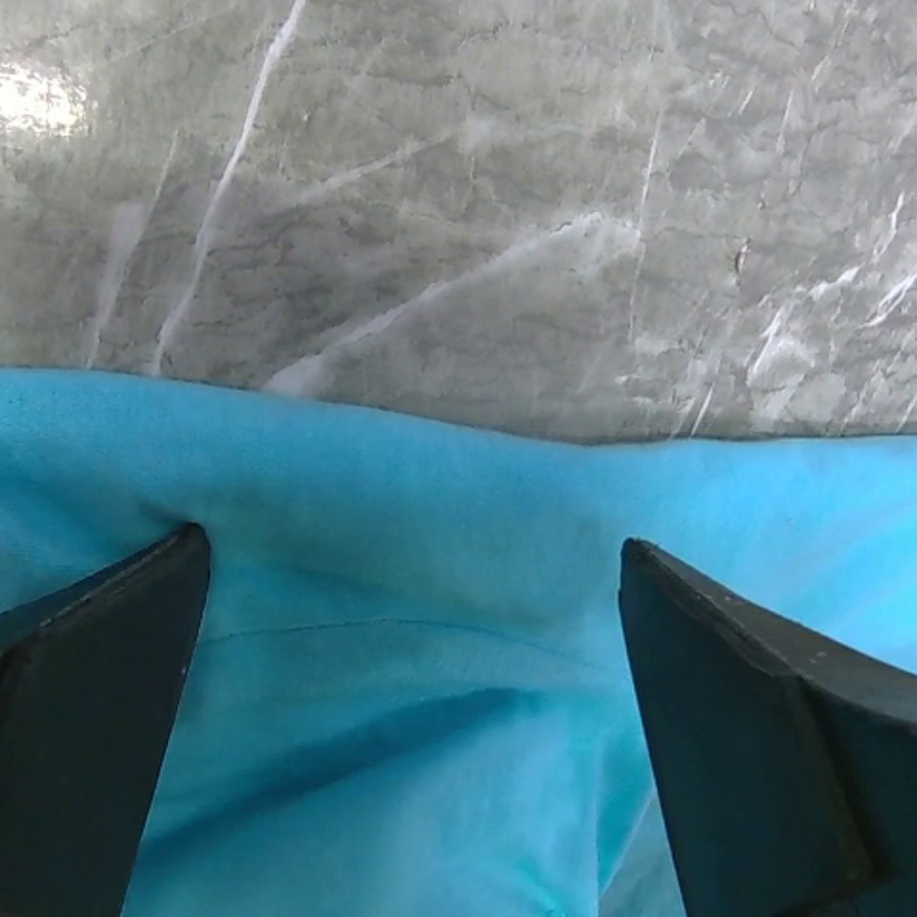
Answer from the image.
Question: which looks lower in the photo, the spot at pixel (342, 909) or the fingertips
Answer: In the photo, the spot at pixel (342, 909) appears lower than the fingertips.

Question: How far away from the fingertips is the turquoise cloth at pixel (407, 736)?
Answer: My estimate: 0.057 metres.

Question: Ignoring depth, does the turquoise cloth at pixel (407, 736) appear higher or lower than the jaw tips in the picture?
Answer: The turquoise cloth at pixel (407, 736) is lower in the picture.

